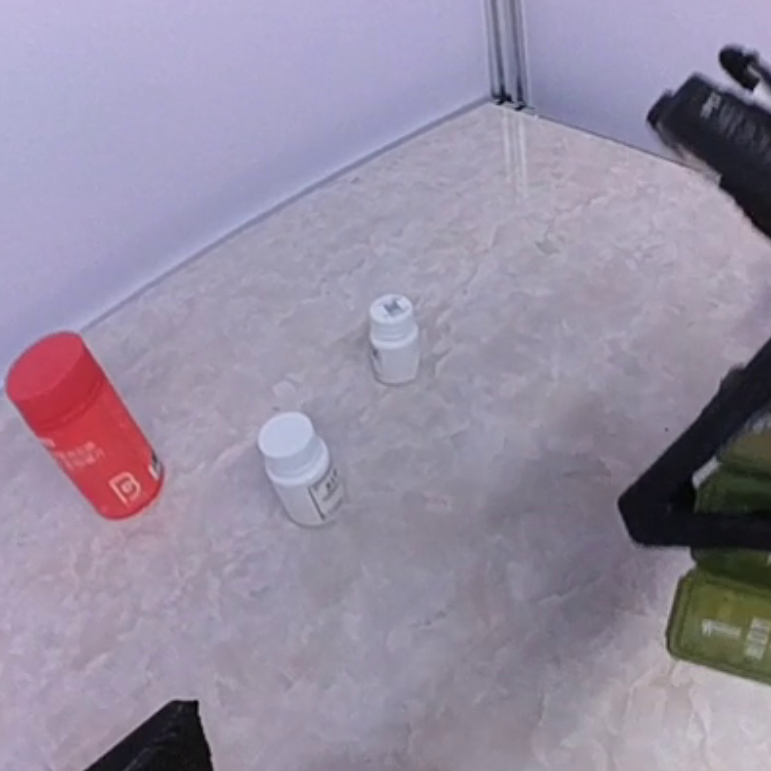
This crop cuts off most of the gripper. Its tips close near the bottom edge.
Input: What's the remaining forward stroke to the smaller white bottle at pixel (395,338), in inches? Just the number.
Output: 12.2
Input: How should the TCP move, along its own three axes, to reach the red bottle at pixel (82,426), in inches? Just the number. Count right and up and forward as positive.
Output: -8.3, -2.5, 8.5
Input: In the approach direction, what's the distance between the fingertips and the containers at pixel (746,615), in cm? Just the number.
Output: 6.8
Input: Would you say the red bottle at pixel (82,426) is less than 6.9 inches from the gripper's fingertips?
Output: no
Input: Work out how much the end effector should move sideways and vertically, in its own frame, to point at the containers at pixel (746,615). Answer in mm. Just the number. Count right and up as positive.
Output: 69, -42
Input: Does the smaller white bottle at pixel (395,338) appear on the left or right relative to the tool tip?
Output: left
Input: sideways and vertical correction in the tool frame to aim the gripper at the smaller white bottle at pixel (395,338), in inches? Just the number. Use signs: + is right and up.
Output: -2.2, -2.1
